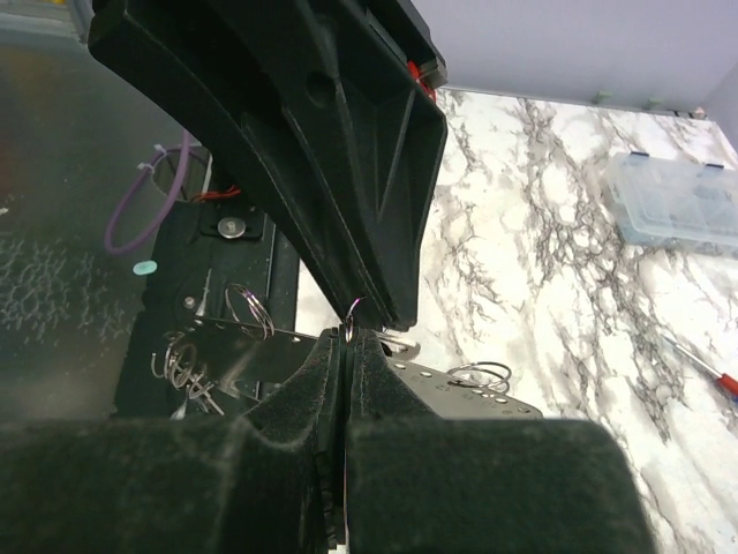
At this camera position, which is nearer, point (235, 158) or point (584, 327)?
point (235, 158)

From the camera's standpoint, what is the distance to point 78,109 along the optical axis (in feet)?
1.914

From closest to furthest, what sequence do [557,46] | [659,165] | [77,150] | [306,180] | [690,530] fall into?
[306,180]
[690,530]
[77,150]
[659,165]
[557,46]

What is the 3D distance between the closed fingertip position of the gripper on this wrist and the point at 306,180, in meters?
0.055

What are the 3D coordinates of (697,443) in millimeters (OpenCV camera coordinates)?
(331, 166, 455)

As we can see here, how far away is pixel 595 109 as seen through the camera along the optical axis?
0.750 meters

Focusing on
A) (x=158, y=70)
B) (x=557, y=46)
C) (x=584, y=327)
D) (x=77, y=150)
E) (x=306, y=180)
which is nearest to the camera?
(x=158, y=70)

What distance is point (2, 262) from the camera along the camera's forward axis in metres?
0.454

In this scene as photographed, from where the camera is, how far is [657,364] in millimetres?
499

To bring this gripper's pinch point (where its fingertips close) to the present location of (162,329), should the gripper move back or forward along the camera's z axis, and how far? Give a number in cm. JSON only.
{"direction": "forward", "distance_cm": 29.2}

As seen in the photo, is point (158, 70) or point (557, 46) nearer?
point (158, 70)

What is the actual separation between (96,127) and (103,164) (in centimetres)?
6.9

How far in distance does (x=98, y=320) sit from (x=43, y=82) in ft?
1.271

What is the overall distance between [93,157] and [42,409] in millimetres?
309

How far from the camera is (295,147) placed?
14.9cm

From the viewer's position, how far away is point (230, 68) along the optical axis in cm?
13.3

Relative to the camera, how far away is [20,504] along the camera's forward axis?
30 mm

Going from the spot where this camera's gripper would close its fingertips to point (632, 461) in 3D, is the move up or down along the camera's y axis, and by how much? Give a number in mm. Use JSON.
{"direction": "down", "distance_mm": 157}

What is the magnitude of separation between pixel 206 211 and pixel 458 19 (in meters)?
0.484

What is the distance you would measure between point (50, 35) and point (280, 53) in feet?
2.503

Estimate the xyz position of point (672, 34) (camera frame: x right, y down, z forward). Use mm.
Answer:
(481, -394, 716)

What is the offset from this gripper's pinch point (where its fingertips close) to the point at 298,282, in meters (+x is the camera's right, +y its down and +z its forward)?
(-0.076, -0.017, 0.347)

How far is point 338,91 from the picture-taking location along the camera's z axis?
119 mm

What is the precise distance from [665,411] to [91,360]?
574 mm

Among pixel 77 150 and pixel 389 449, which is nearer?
pixel 389 449

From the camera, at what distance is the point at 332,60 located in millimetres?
116

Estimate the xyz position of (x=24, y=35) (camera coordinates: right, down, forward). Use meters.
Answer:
(-0.501, -0.353, 0.645)
